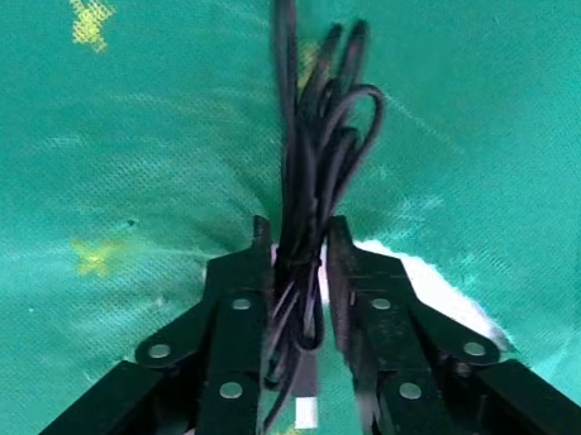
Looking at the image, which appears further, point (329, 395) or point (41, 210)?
point (329, 395)

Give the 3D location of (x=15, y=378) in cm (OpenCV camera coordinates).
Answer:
(-8.6, 5.1, 16.7)

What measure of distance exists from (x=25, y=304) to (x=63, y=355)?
20mm

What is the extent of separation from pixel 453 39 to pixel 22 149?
0.438ft

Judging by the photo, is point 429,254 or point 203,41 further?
point 429,254

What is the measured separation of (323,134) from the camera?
0.16m

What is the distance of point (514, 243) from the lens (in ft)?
0.62

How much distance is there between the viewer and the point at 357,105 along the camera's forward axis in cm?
17.0

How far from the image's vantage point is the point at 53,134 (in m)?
0.16

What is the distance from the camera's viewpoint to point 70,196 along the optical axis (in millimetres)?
161

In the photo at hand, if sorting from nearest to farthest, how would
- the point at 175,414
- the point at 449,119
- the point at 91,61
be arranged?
the point at 175,414 < the point at 91,61 < the point at 449,119

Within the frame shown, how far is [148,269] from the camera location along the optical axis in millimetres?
169

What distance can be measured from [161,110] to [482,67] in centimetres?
10.0

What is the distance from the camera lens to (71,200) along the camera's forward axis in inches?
6.34

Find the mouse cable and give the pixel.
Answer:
(318, 132)

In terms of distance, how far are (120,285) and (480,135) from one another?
0.12m

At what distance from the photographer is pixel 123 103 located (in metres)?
0.16

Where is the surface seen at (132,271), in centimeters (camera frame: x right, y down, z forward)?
(-4.9, 1.7, 16.8)
